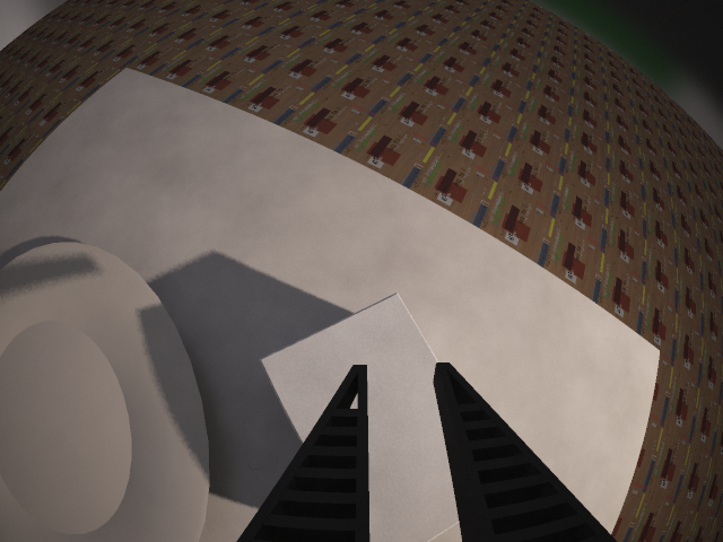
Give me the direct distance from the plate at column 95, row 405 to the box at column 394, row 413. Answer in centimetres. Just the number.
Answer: 16.8
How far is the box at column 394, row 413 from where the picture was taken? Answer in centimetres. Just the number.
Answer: 12.5
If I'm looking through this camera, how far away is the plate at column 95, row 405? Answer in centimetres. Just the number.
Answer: 14.6
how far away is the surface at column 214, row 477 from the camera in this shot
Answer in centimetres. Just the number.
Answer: 14.7
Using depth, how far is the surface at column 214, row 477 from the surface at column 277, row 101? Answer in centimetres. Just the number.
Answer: 153.6
